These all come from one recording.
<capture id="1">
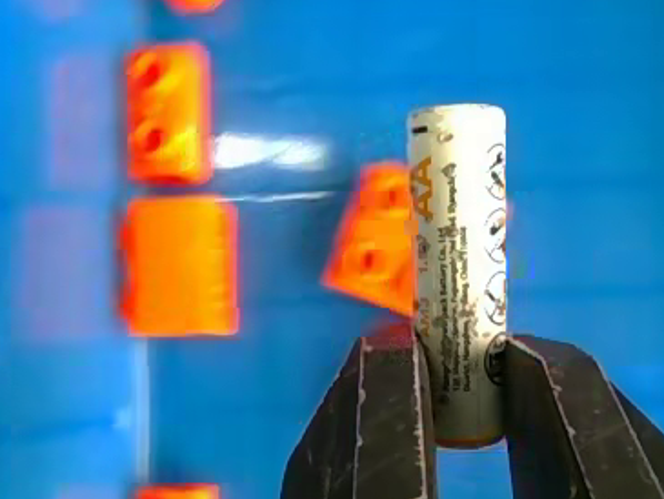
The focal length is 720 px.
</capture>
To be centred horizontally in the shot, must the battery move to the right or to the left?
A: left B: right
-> A
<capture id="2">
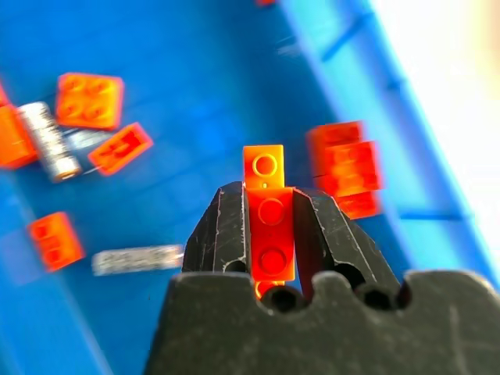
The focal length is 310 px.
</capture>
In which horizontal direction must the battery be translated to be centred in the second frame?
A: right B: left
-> A
